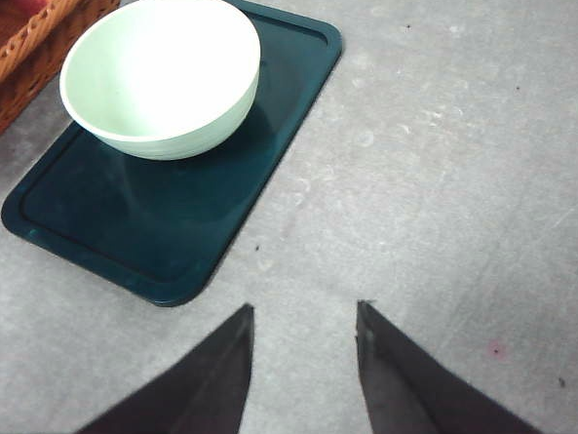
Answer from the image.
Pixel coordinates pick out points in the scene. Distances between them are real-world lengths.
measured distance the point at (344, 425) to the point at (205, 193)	17 centimetres.
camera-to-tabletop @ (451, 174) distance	31 centimetres.
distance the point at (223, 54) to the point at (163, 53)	5 centimetres.
